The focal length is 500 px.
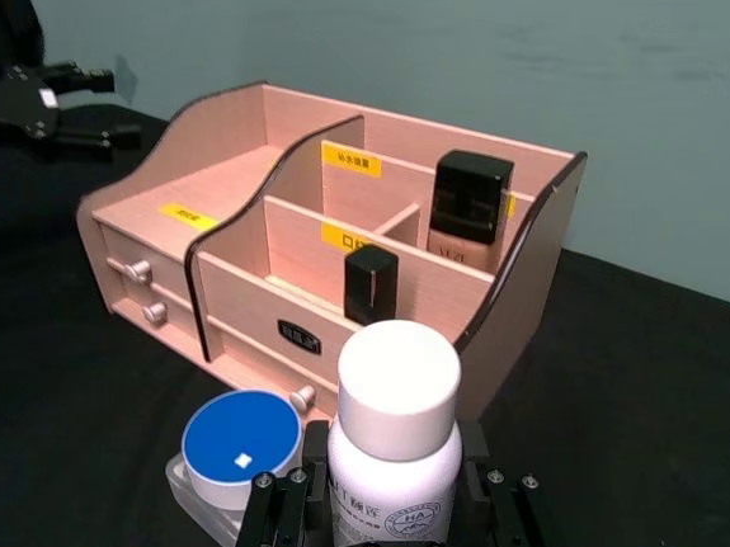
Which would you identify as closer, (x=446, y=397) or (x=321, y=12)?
(x=446, y=397)

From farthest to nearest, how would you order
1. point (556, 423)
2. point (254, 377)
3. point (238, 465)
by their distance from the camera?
point (254, 377), point (556, 423), point (238, 465)

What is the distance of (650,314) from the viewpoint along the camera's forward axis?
15.50 inches

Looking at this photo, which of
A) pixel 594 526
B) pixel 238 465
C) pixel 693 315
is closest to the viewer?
pixel 238 465

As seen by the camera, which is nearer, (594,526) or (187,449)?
(187,449)

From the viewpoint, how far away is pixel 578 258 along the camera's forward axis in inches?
18.25

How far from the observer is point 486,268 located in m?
0.283

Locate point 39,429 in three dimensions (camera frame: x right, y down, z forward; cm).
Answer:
(-19.2, 9.2, 29.2)

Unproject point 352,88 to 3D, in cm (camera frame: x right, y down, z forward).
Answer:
(-1.4, -20.6, 55.7)

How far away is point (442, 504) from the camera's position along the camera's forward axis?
5.49 inches

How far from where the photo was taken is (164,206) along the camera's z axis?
353 millimetres

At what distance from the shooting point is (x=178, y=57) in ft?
2.311

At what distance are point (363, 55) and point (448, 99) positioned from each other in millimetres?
108

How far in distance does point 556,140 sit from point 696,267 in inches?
6.50

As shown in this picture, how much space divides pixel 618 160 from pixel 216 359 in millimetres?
368

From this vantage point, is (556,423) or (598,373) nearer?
(556,423)

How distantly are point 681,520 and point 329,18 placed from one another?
529mm

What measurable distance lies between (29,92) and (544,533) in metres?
0.442

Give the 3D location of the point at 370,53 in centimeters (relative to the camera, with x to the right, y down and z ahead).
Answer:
(0.6, -23.0, 52.6)

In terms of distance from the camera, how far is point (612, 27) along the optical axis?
39.0cm

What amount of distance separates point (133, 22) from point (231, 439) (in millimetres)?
720

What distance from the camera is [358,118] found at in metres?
0.379

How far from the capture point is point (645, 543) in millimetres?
241
